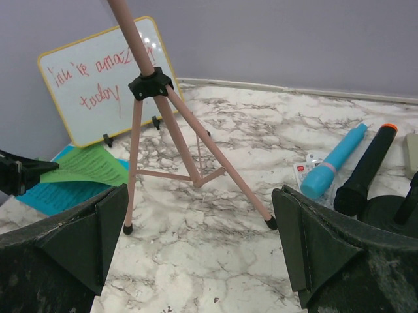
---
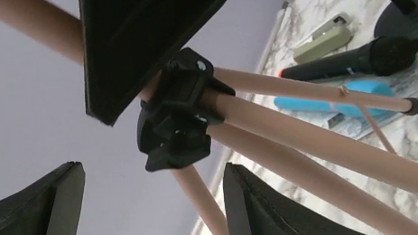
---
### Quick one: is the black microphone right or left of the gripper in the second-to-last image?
Right

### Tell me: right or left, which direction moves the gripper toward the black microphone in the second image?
Right

